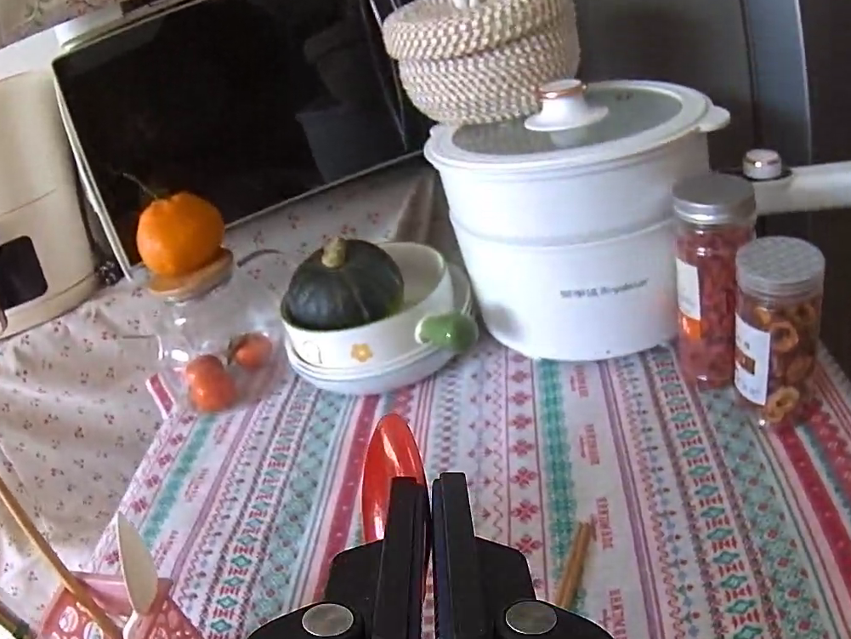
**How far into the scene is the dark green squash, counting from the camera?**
51.7 centimeters.

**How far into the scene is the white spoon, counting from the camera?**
24.8 centimeters.

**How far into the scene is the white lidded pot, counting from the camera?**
43.7 centimeters.

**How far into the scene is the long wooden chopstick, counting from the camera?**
27.5 centimeters.

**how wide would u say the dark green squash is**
10.0 centimeters.

